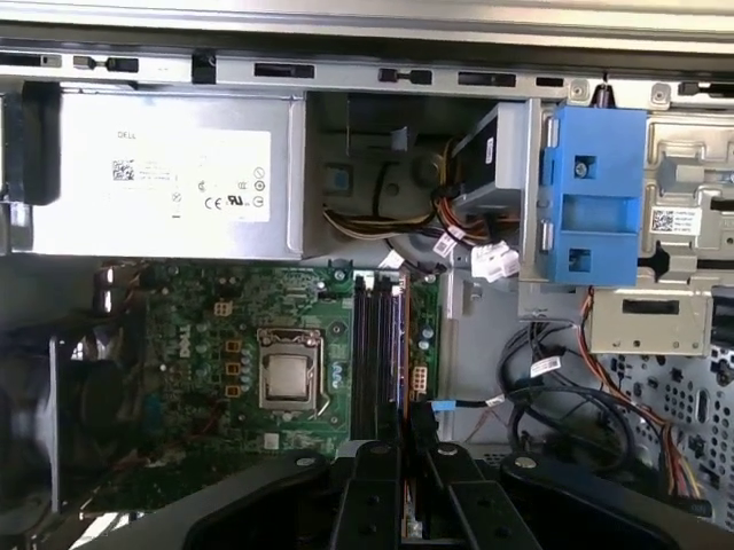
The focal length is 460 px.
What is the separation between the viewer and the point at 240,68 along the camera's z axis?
203 millimetres

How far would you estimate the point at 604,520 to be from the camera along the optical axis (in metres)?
0.087

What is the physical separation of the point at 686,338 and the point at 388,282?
192mm

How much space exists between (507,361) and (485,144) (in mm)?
213

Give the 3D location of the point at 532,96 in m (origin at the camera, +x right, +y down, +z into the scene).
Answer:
(0.076, -0.085, 0.208)

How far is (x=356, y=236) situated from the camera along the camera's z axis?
35.5 cm

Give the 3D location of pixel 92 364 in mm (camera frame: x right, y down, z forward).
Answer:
(-157, 48, 256)

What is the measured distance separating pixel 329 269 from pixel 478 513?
28.8 cm

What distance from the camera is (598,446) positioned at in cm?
35.2

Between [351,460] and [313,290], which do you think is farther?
[313,290]

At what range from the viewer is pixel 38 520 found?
24.7cm

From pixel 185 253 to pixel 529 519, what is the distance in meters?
0.183

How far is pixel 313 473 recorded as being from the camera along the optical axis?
10.2cm

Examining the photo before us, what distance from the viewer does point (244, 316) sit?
1.193 feet

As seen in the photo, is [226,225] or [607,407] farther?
[607,407]

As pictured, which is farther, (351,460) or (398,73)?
(398,73)

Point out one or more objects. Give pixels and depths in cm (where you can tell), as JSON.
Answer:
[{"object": "ram", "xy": [404, 345]}, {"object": "fan", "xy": [80, 401], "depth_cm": 24.7}]

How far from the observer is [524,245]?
0.214 metres
